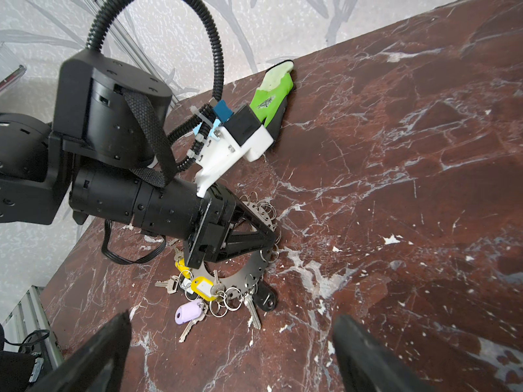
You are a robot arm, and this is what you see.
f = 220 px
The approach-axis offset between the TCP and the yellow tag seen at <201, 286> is 0.146 m.
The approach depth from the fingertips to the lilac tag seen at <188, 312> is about 0.134 m.
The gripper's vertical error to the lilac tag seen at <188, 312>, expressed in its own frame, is 0.169 m down.
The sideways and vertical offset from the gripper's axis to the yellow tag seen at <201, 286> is 0.033 m left and 0.139 m down.
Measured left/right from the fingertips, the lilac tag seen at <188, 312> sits 0.050 m left.
